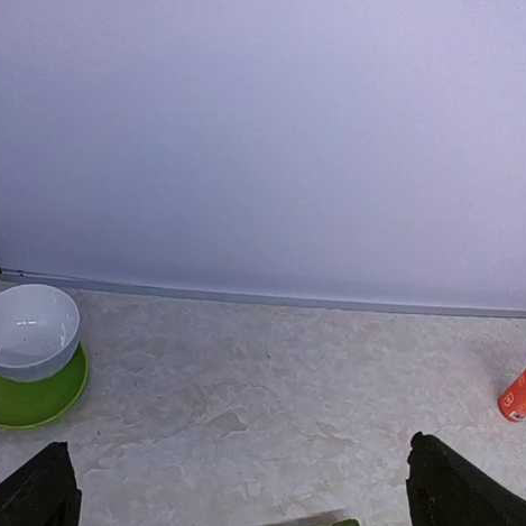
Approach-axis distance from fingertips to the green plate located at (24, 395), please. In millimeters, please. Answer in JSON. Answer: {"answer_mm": 212}
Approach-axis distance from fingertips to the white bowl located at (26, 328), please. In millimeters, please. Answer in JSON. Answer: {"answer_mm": 277}
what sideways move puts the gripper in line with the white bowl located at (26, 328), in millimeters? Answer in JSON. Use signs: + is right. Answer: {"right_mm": -241}
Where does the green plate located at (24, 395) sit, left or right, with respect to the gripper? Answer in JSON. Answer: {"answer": "left"}
